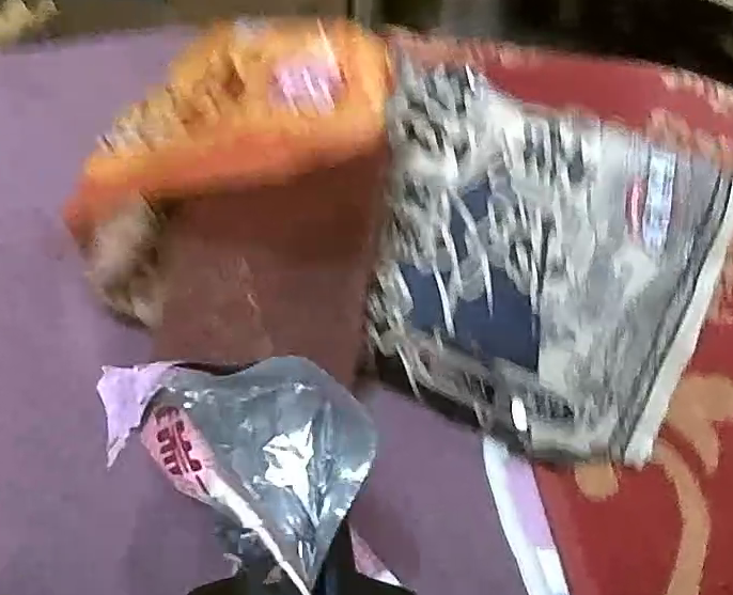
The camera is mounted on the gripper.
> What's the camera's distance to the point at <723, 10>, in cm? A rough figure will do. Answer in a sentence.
From where the picture was taken, the point at <723, 10> is about 84 centimetres away.
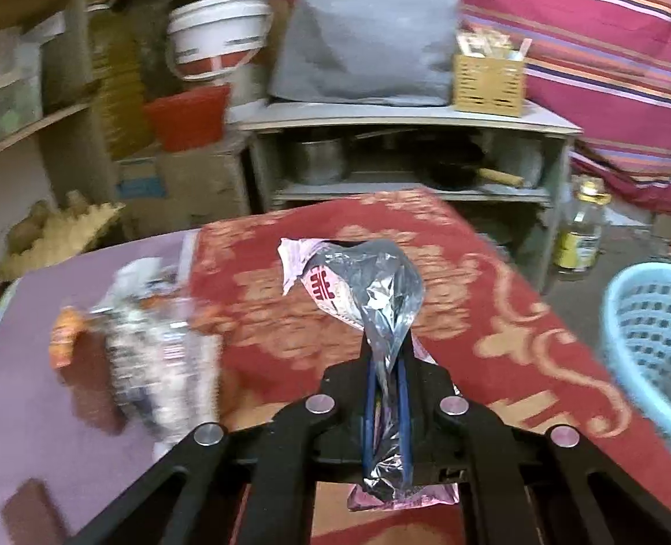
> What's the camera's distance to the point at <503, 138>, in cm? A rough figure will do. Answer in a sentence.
From where the picture was taken, the point at <503, 138> is about 79 centimetres away.
